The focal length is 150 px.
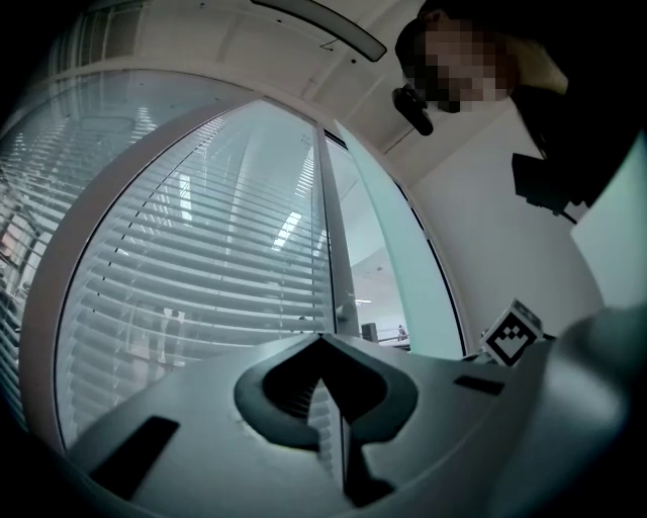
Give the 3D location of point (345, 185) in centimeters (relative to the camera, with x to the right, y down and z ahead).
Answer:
(9.4, -32.1, 62.7)

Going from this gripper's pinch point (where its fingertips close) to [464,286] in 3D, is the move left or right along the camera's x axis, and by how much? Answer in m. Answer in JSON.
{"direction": "right", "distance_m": 1.042}

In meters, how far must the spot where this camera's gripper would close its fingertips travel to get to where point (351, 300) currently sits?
0.169

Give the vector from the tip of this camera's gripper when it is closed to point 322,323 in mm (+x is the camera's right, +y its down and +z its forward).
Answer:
(-9, 55, 135)

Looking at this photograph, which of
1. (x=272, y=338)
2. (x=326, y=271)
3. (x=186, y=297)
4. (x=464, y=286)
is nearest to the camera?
(x=186, y=297)

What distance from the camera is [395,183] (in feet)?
4.216

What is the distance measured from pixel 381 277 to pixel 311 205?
0.284 m

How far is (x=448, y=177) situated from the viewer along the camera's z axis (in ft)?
3.666

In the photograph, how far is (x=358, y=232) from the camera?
481 millimetres

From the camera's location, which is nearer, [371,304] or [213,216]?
[213,216]

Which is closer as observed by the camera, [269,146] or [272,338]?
[272,338]

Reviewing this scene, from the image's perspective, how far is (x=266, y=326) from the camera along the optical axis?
7.79 inches

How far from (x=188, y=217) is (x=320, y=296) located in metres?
0.258

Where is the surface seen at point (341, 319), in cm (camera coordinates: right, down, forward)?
(2.8, 9.9, 23.8)

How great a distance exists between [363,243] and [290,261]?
27.6 cm

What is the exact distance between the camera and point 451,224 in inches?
41.83

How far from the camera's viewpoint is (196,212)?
19.7 centimetres

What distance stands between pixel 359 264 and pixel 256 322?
294 millimetres

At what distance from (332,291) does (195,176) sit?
339 millimetres

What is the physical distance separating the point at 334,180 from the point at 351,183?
251 mm

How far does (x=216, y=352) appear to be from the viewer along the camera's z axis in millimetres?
147

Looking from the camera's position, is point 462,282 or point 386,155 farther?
point 386,155

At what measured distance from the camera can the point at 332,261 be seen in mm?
295

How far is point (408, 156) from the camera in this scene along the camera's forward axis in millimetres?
1748

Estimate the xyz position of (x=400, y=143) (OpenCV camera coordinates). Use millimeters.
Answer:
(1198, -1803, 1890)

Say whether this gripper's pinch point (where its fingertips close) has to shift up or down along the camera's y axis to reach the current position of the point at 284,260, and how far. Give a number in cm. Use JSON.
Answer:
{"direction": "up", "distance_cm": 5.0}

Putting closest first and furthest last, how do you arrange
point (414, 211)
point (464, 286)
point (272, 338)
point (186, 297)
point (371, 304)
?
point (186, 297) < point (272, 338) < point (371, 304) < point (464, 286) < point (414, 211)
